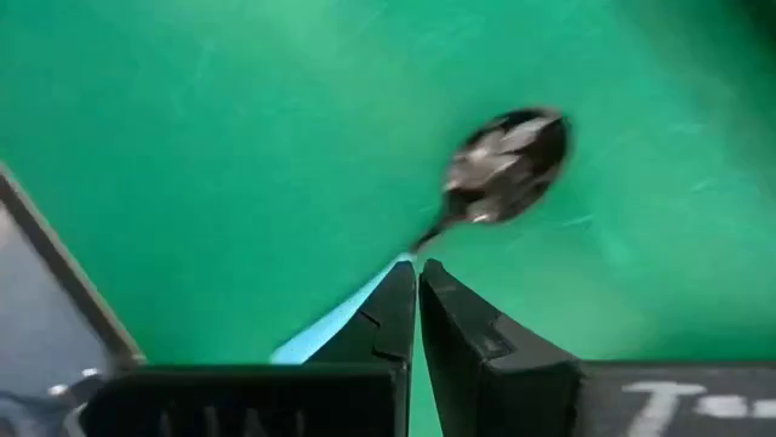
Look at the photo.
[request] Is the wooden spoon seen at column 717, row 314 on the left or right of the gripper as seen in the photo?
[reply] Not in frame
